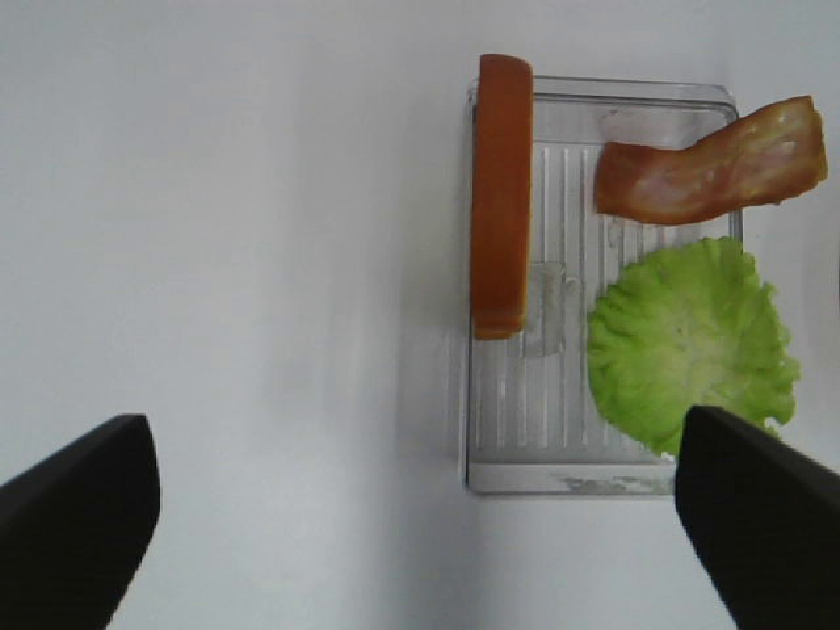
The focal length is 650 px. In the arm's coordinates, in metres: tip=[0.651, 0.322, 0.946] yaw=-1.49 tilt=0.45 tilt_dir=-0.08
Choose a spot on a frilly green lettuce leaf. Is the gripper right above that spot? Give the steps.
Frilly green lettuce leaf: at (687, 331)
Going straight down, the gripper lands at: (374, 381)
Offset right in the picture ≈ 0.161 m
Offset up in the picture ≈ 0.028 m
Picture right, in the arm's axes = (cos(yaw), sin(yaw)) = (cos(-1.49), sin(-1.49)) = (0.081, -0.997)
Picture up, in the arm's axes = (-sin(yaw), cos(yaw)) = (0.997, 0.081)
Move = offset right × picture right + offset up × picture up = 0.161 × (0.081, -0.997) + 0.028 × (0.997, 0.081) = (0.041, -0.158) m
Goal = tip + move = (0.651, 0.322) + (0.041, -0.158) = (0.692, 0.164) m
Length of the move = √(0.041² + (-0.158)²) = 0.163 m
Lined up (within 0.02 m)? 0.163 ≥ 0.02, so no
